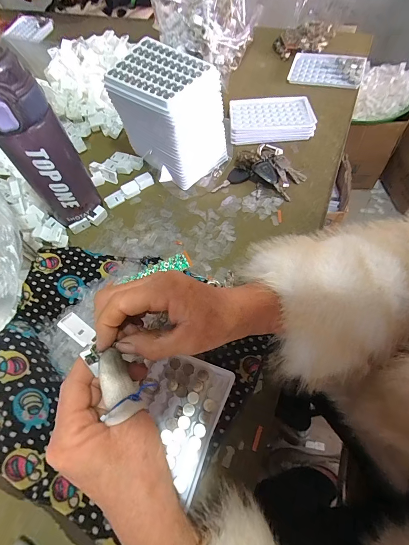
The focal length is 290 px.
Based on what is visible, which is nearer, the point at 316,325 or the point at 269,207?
the point at 316,325

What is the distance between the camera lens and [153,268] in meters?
0.35

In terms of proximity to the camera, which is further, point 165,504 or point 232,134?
point 232,134

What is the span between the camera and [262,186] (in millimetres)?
433

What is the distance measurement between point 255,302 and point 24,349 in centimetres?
23.7

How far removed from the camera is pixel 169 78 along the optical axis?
0.36 m

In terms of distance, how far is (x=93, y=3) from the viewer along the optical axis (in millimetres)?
847

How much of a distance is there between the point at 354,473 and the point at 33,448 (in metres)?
0.42

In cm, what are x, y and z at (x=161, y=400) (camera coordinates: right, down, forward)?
(-4.3, 12.8, 29.1)

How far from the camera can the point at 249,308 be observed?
0.25 metres

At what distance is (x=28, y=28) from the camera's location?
2.469 feet

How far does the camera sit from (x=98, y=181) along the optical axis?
0.47 metres

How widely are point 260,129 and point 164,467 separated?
456 millimetres

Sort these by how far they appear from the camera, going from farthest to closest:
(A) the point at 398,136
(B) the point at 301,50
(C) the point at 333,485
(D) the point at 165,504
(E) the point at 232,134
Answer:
(A) the point at 398,136 > (C) the point at 333,485 > (B) the point at 301,50 > (E) the point at 232,134 > (D) the point at 165,504

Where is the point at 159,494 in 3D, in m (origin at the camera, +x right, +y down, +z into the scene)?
(-0.029, 0.144, 0.188)

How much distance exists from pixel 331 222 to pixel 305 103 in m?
0.49

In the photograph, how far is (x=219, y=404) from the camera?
0.28 metres

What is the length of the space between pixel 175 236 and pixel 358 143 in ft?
3.38

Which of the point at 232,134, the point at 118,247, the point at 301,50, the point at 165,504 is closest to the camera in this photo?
the point at 165,504

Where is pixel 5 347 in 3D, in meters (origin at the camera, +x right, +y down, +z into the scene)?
(-0.199, 0.076, 0.289)

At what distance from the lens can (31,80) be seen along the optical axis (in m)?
0.29

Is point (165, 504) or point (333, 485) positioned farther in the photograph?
point (333, 485)

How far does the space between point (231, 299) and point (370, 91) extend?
1.21 m
